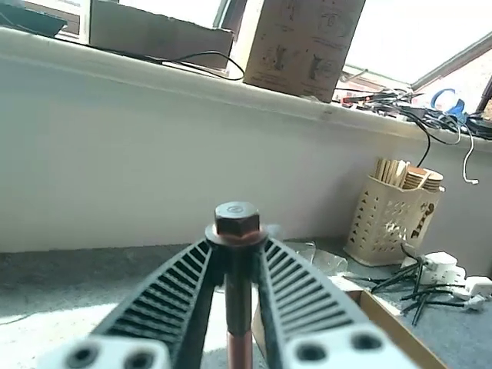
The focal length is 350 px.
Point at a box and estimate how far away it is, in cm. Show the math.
Pixel: (301, 38)
Endpoints: (241, 28), (347, 51)
Apparent size = sqrt((347 - 241)^2 + (51 - 28)^2) = 108 px
Real size: about 18.5 cm
Depth = focal length * real size / apparent size = 350 * 18.5 / 108 = 60.0 cm
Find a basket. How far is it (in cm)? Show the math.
Pixel: (392, 215)
Endpoints: (380, 265), (403, 189)
Apparent size = sqrt((403 - 380)^2 + (265 - 189)^2) = 79 px
Real size: about 14.8 cm
Depth = focal length * real size / apparent size = 350 * 14.8 / 79 = 65.6 cm
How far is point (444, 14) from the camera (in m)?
1.127
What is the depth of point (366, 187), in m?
0.629
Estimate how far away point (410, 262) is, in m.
0.617
